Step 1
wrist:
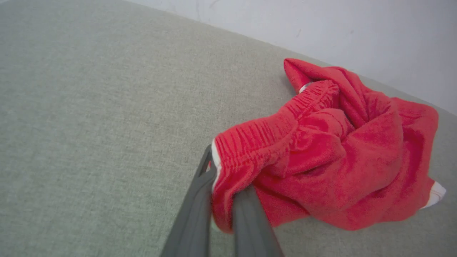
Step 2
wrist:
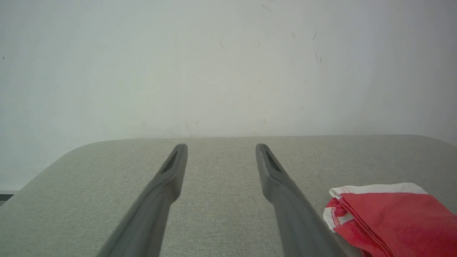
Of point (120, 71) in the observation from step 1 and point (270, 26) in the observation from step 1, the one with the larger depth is point (270, 26) in the observation from step 1.
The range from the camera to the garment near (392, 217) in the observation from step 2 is 18.7 centimetres.
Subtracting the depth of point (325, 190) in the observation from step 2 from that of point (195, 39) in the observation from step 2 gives 21.8 centimetres.
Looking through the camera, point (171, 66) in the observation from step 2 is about 52.2 centimetres away.
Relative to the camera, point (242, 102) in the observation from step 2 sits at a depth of 58.3 centimetres.
